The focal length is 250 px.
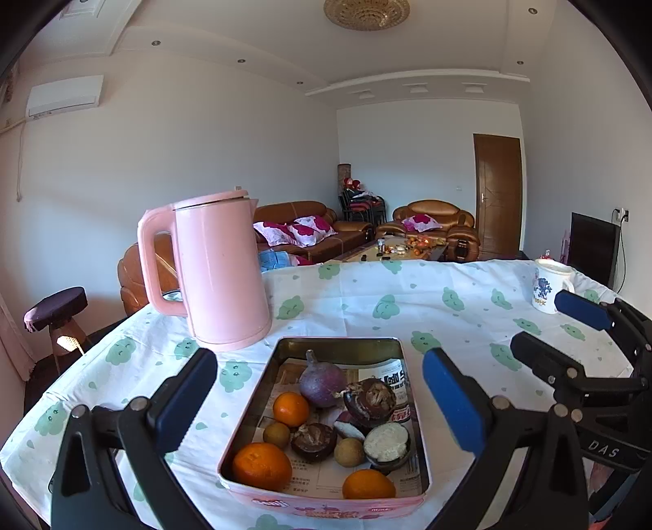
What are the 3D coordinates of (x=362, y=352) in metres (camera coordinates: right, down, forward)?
(0.054, 0.091, 0.295)

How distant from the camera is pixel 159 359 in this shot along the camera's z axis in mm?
315

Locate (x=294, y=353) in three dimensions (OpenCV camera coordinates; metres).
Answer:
(-0.031, 0.095, 0.309)

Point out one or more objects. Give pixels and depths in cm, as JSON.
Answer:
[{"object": "purple fruit", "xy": [322, 381], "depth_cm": 22.4}]

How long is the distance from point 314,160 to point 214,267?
408.1cm

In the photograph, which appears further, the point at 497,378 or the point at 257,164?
the point at 257,164

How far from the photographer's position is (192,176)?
87.84 inches

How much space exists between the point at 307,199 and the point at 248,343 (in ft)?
12.30

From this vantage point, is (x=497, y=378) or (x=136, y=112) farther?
(x=136, y=112)

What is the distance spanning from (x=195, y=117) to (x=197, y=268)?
9.012 feet

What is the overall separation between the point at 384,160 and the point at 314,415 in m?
4.63

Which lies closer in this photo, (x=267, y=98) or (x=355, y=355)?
(x=355, y=355)

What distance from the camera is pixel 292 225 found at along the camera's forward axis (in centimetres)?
284.1

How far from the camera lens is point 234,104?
2427mm

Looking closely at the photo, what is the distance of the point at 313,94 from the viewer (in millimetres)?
3405

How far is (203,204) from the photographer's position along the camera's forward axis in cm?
29.0

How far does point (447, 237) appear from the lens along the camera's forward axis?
9.815 feet

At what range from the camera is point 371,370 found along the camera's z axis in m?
0.29
